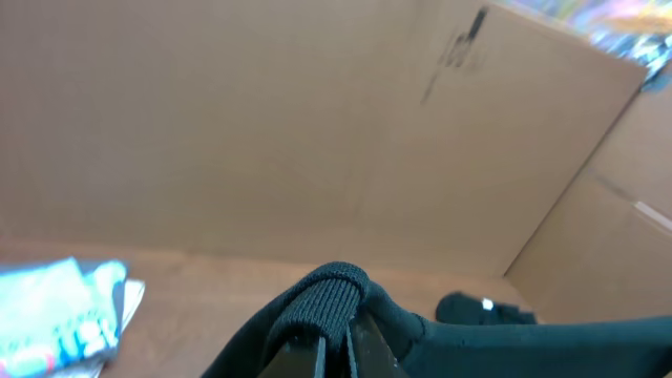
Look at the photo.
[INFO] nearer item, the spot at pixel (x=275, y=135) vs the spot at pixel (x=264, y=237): The spot at pixel (x=275, y=135).
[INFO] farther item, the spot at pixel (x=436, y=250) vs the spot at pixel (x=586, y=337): The spot at pixel (x=436, y=250).
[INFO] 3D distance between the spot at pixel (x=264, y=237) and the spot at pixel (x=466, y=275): 73.0 cm.
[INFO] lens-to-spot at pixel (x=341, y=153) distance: 82.3 cm.
